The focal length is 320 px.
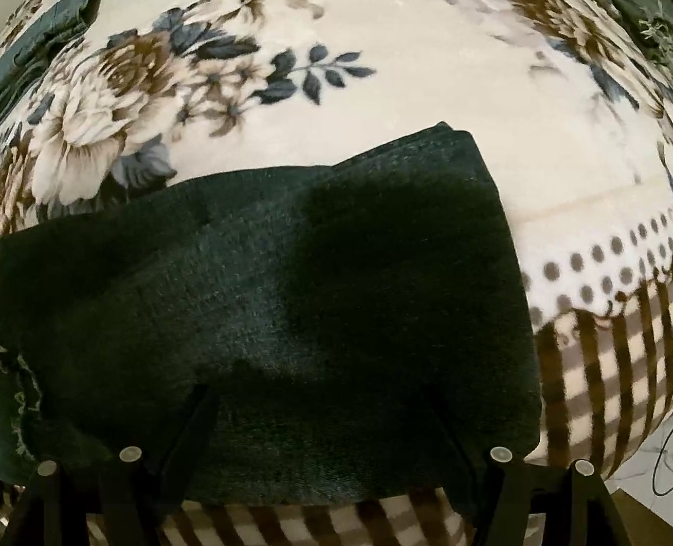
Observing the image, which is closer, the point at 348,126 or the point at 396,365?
the point at 396,365

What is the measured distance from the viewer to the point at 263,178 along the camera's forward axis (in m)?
0.171

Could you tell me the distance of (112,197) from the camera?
0.633 feet

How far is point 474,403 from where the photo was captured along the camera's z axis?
0.132 meters

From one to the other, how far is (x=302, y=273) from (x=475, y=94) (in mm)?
174

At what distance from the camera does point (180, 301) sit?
15.8cm

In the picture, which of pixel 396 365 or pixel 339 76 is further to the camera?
pixel 339 76

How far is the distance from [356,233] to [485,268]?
2.60 inches

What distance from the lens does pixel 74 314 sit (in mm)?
164

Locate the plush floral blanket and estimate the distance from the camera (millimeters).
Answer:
[420,86], 186 millimeters

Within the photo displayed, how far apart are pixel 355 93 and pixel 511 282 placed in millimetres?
151

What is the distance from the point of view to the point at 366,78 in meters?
0.190

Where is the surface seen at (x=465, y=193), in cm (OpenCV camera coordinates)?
(6.6, -4.2, 15.1)

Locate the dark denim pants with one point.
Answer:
[266, 307]

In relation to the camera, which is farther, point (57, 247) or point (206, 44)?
point (206, 44)

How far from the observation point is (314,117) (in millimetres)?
188

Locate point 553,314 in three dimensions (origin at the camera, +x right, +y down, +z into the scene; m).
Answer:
(0.133, 0.021, 0.160)

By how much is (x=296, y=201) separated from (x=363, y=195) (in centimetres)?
3.4

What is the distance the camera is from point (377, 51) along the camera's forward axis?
193mm
